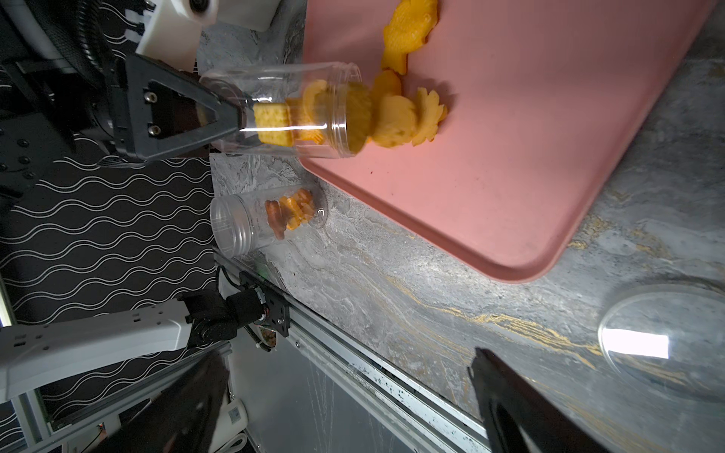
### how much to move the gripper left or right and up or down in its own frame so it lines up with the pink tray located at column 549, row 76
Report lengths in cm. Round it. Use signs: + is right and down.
[12, -9]

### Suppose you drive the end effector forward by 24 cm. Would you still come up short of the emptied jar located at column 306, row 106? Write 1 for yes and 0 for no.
0

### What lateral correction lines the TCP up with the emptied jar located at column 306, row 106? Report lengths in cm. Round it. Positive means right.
-3

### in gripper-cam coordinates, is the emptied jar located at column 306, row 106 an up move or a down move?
up

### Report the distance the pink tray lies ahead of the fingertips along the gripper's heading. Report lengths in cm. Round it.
12

